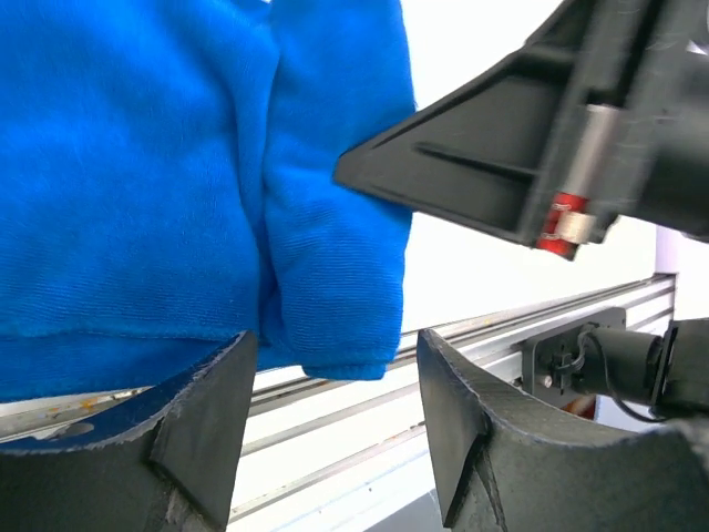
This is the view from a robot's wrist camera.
Tell me if pixel (222, 129) is nearer to the camera than 7cm.
[a] Yes [b] No
Answer: [b] No
what is distance between pixel (507, 255) and pixel (199, 212)
[a] 5.2cm [b] 24.4cm [c] 52.8cm [d] 11.2cm
Answer: [b] 24.4cm
Distance of pixel (222, 129) relative to pixel (484, 203)?
[a] 10.6cm [b] 24.0cm [c] 7.1cm [d] 16.0cm
Answer: [a] 10.6cm
What is the depth value of pixel (327, 320)?
[a] 16.5cm [b] 26.8cm [c] 10.2cm
Answer: [a] 16.5cm
